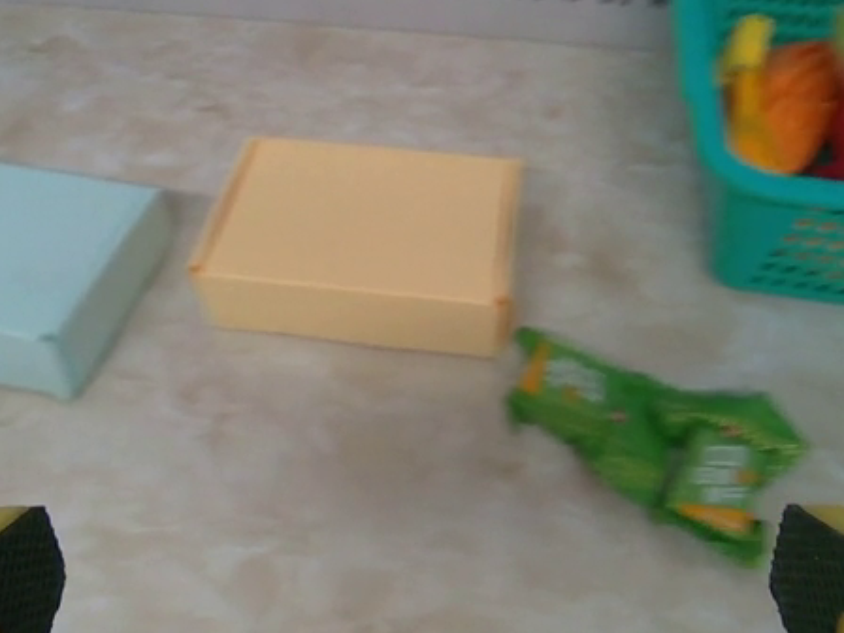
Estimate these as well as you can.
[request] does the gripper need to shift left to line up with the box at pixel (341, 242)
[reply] yes
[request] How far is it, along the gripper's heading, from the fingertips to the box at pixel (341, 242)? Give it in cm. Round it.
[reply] In the gripper's forward direction, the gap from the tips to the box at pixel (341, 242) measures 26 cm.
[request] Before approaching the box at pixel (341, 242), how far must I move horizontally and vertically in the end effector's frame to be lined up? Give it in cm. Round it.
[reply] To center the box at pixel (341, 242) on the tool axis, the gripper moves 4 cm to the left and 8 cm down.
